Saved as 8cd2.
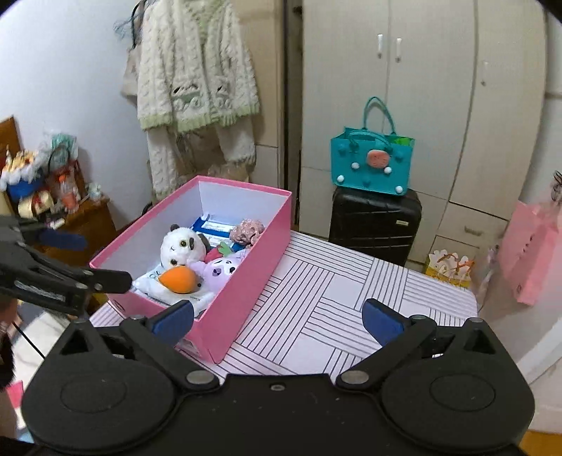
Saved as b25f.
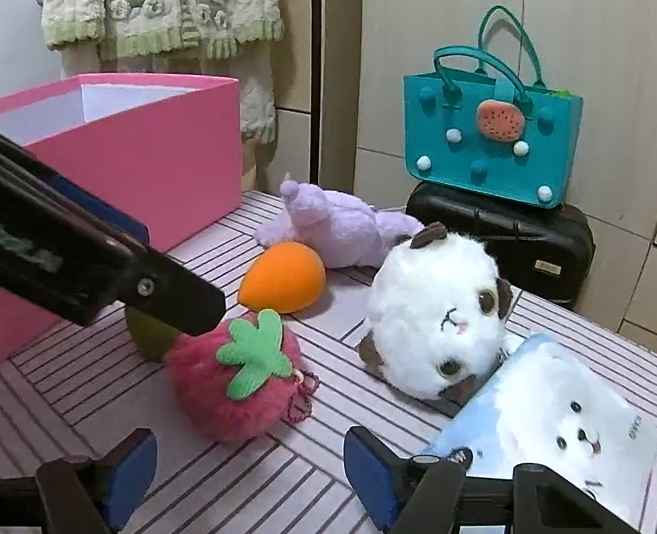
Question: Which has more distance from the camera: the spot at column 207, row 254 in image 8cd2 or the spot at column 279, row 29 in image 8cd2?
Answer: the spot at column 279, row 29 in image 8cd2

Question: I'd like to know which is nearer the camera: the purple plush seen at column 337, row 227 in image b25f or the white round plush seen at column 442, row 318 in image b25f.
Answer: the white round plush

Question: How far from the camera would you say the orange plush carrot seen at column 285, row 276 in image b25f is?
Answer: 26.2 cm

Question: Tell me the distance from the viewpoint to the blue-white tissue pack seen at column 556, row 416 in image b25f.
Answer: 18.9 cm

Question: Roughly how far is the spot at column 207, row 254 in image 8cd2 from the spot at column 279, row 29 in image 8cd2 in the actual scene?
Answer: 114.7 cm

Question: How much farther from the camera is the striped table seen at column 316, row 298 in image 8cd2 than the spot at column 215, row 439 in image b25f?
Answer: 20.8 cm

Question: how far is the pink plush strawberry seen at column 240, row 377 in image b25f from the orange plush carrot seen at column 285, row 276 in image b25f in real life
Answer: 8.8 cm

